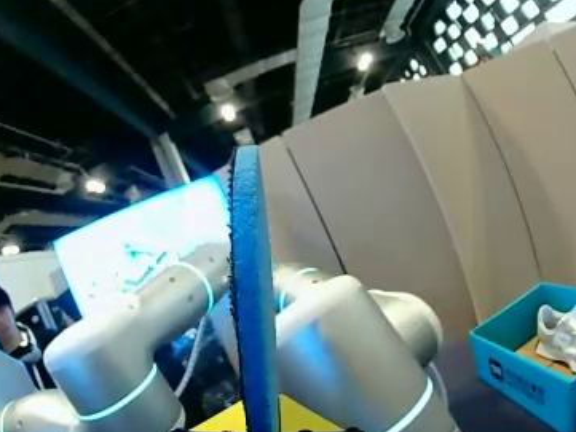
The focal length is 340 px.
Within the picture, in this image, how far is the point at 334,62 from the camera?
19.076ft

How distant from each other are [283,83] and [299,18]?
5.260 feet

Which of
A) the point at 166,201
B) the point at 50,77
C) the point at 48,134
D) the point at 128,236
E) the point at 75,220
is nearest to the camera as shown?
the point at 128,236

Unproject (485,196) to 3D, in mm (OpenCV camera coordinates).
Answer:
(1279, -173, 1916)

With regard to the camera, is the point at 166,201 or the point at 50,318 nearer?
the point at 166,201

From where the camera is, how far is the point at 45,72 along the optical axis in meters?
3.218

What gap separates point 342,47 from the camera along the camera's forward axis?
5.677 metres

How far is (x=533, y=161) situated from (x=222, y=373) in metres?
2.690

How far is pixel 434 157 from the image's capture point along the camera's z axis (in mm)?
1848

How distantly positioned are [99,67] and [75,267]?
3.604 meters

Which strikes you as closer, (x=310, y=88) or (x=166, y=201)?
(x=166, y=201)

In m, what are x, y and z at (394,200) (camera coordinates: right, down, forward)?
(0.617, -0.106, 1.881)

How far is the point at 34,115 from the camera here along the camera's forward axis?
3690 mm

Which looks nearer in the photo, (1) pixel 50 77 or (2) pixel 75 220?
(1) pixel 50 77

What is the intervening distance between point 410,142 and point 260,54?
4201 mm

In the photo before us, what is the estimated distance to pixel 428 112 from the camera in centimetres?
189.6

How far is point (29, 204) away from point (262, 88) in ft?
15.252

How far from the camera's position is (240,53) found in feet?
16.341

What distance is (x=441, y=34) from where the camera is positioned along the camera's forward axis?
4.703m

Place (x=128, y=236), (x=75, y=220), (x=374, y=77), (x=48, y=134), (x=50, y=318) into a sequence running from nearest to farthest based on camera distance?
(x=128, y=236) < (x=50, y=318) < (x=48, y=134) < (x=75, y=220) < (x=374, y=77)

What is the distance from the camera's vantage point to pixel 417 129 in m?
1.845

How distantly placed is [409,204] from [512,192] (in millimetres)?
912

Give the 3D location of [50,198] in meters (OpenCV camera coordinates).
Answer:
(-4.147, -0.492, 4.862)
